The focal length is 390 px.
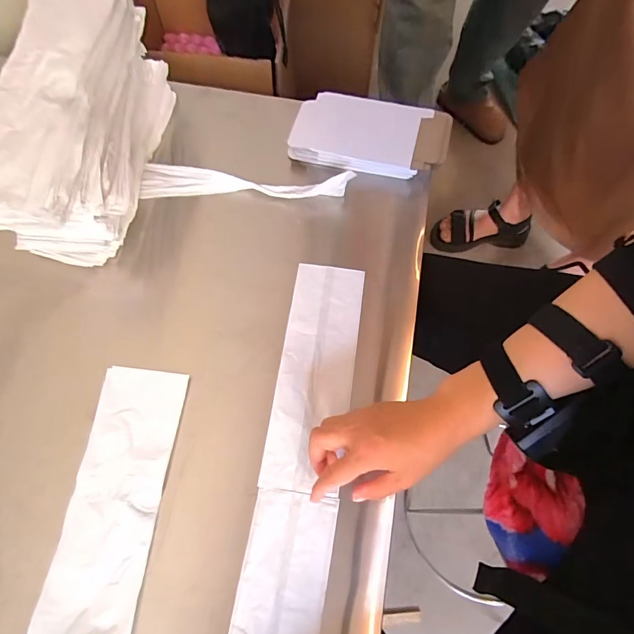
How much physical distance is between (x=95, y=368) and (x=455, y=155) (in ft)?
3.742

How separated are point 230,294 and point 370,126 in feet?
0.953

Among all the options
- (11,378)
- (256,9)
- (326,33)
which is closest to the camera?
(11,378)

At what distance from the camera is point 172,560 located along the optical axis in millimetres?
337

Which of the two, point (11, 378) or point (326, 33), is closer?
point (11, 378)

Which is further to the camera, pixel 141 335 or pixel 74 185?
pixel 141 335

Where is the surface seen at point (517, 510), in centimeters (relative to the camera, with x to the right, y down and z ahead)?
(20.7, 20.0, 37.5)

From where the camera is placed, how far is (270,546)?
340mm

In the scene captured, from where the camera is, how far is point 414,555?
73.2cm

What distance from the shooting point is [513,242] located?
103.2 cm

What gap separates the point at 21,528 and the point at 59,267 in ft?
0.912

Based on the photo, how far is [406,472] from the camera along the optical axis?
307mm

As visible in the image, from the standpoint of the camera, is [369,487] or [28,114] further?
[28,114]

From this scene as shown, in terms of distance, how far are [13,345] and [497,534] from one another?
549 millimetres

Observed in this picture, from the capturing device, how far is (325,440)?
1.078 feet

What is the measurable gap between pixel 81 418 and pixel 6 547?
12.7 centimetres

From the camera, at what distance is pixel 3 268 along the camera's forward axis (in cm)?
48.1

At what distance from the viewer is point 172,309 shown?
17.53 inches

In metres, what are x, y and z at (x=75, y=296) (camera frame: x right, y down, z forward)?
(-0.271, -0.018, 0.464)

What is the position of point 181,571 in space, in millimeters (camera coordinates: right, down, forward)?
(-121, 231, 334)

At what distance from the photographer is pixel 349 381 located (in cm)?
41.0

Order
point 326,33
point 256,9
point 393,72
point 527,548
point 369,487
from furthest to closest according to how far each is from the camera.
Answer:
point 326,33 > point 393,72 > point 256,9 > point 527,548 > point 369,487

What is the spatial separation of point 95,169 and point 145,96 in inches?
6.79
